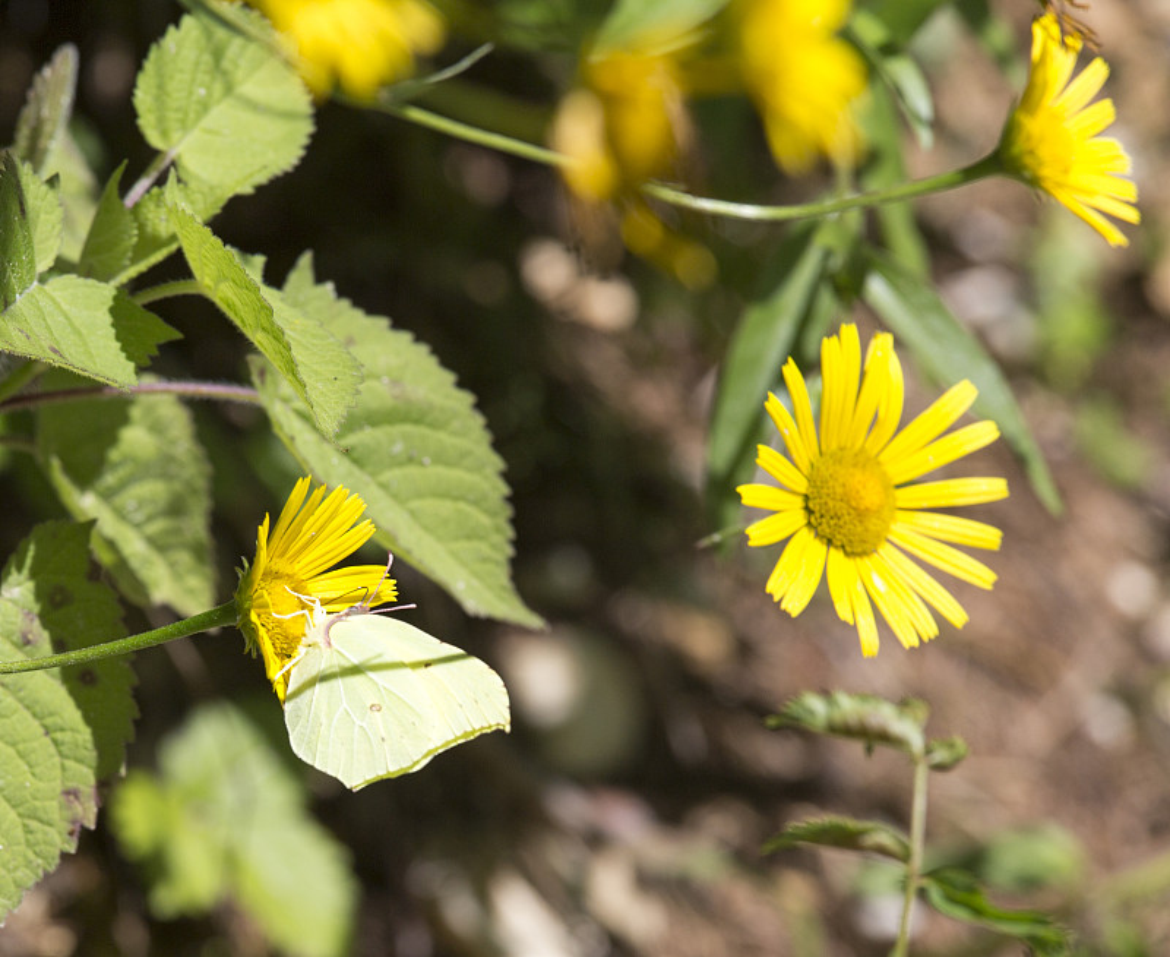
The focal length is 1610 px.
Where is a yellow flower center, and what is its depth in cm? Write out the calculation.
Location: (850, 501)
Opposite edges: (837, 449), (865, 553)
Span in the image = sqrt((865 - 837)**2 + (553 - 449)**2) = 108 px
True span ~ 1.4 cm
Distance = focal length * true span / span in the image = 1610 * 1.4 / 108 = 20.9 cm
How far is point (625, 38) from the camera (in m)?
0.266
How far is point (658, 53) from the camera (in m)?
0.272
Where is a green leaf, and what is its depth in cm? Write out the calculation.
Location: (408, 455)
Opposite edges: (288, 277), (531, 625)
Span in the image = sqrt((531 - 288)**2 + (625 - 277)**2) = 424 px
True span ~ 5.5 cm
Distance = focal length * true span / span in the image = 1610 * 5.5 / 424 = 20.9 cm
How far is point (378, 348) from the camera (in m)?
0.208
